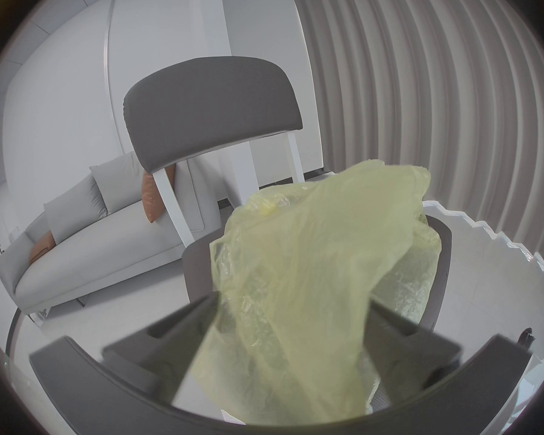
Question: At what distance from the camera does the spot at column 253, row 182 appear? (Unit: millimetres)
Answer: roughly 874 mm

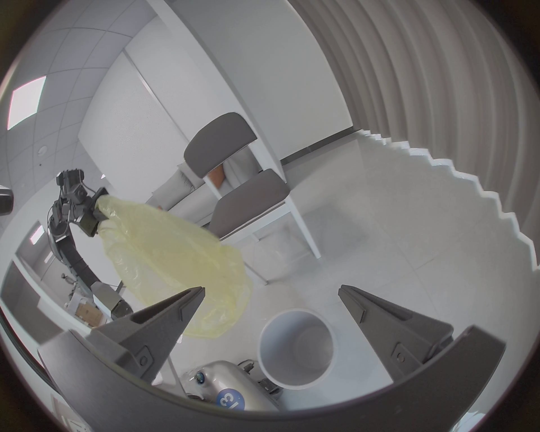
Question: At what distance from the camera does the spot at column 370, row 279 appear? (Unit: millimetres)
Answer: roughly 521 mm

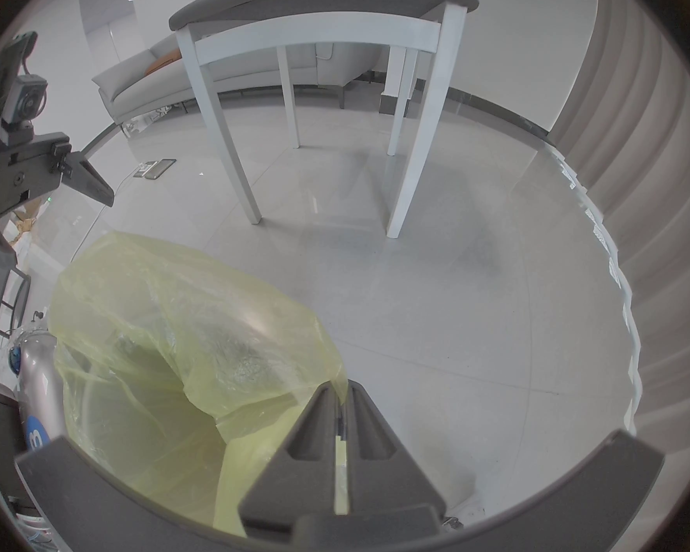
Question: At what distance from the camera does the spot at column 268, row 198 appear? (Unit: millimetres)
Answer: roughly 514 mm

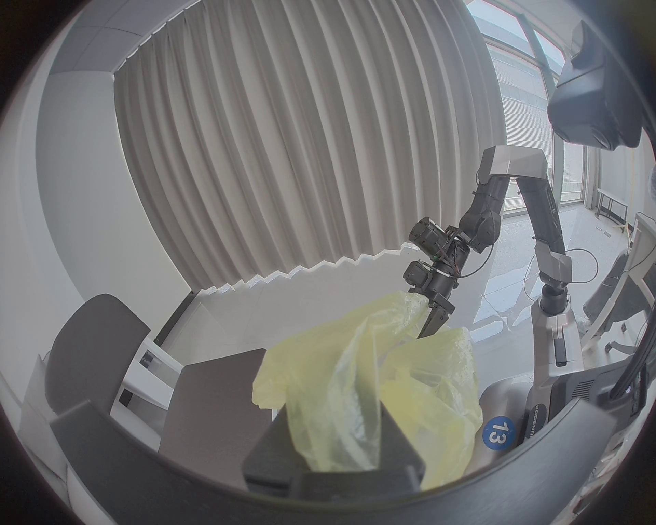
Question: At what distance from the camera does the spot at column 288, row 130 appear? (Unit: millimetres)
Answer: roughly 1047 mm

